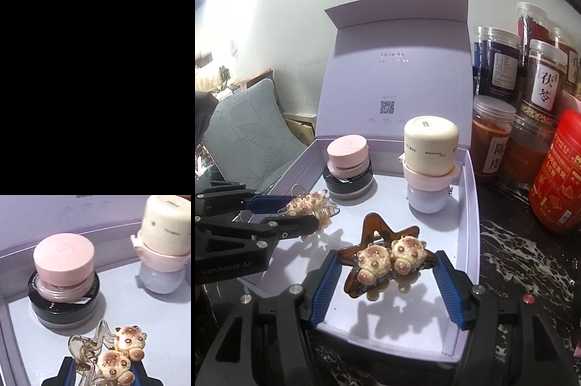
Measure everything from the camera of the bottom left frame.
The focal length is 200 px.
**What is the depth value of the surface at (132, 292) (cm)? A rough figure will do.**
The depth is 21 centimetres.

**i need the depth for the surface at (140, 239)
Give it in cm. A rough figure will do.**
The depth is 18 centimetres.

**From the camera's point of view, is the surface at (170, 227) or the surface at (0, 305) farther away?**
My answer is the surface at (0, 305).

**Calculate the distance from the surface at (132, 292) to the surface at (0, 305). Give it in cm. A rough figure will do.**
14 centimetres

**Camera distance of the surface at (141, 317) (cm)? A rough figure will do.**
Somewhere near 19 centimetres.

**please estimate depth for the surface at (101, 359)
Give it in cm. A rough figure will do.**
10 centimetres from the camera.

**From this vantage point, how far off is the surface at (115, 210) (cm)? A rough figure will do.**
19 centimetres, roughly.

